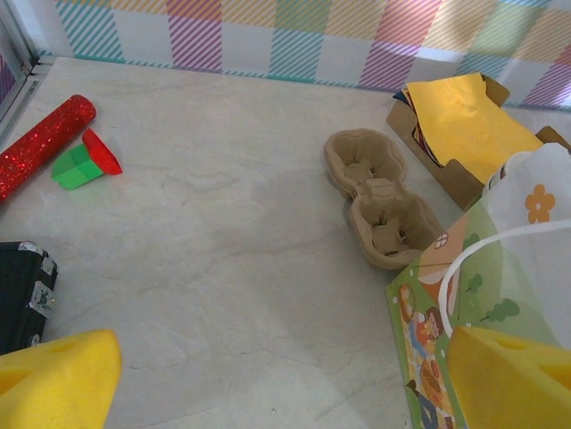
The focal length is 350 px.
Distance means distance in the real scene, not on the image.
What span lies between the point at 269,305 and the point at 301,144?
0.27 m

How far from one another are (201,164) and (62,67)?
0.32 m

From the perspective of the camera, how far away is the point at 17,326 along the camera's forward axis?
0.30m

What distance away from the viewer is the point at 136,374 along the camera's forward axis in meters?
0.35

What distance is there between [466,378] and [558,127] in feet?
2.69

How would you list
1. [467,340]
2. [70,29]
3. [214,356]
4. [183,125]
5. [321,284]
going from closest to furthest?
[467,340]
[214,356]
[321,284]
[183,125]
[70,29]

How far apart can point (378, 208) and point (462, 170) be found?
5.91 inches

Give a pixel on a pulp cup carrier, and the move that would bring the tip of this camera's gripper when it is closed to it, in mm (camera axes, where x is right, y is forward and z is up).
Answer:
[379, 197], offset (126, 354, 59)

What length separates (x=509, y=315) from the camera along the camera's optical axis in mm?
235

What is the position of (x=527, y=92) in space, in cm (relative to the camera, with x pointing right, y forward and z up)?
(49.9, 69.9, 24.8)

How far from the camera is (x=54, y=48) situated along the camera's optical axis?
61.1cm

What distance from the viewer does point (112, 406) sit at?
33.0 cm

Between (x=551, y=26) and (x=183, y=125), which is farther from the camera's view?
(x=551, y=26)

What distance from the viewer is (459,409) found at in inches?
11.43

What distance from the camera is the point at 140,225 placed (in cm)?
43.9

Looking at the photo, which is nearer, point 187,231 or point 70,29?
point 187,231

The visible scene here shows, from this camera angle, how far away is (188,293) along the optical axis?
400mm

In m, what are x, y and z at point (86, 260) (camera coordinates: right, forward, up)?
(-0.226, 0.405, -0.052)
